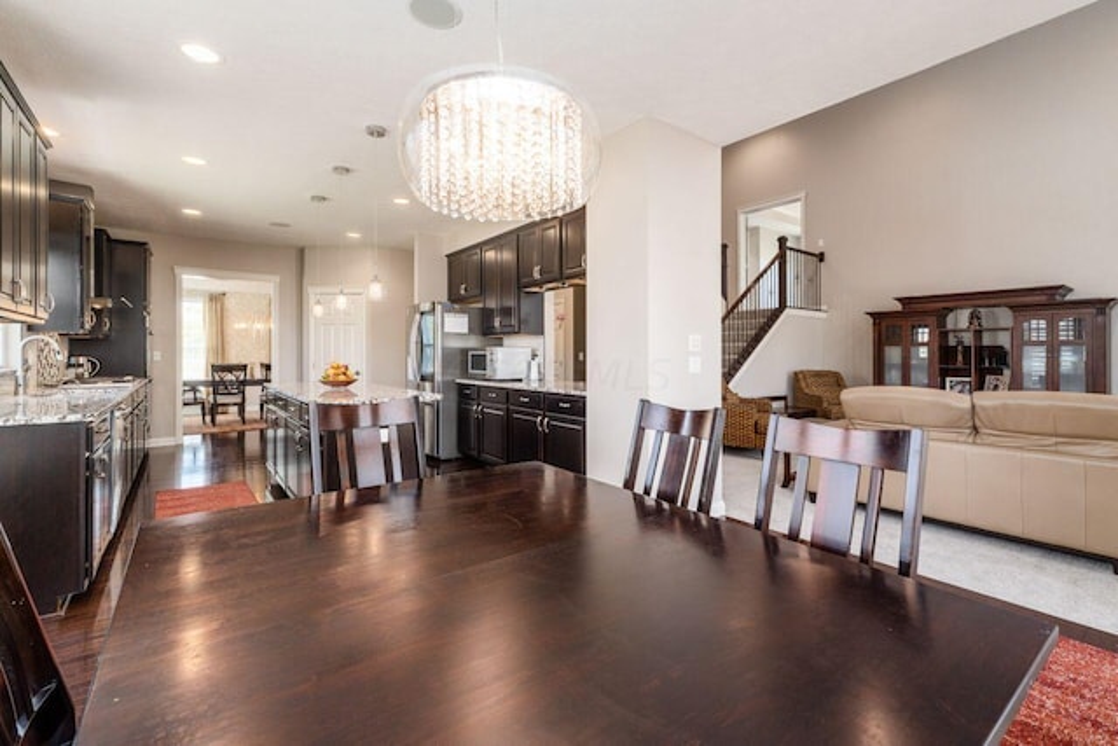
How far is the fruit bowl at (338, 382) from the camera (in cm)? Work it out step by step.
Edge pixels: (320, 382), (356, 382)
Physical span ≈ 26.8 cm
Span in pixels = 356 - 320 = 36 px
Focal length ≈ 540 px
Depth = focal length × physical span / span in pixels = 540 × 26.8 / 36 = 402.0 cm
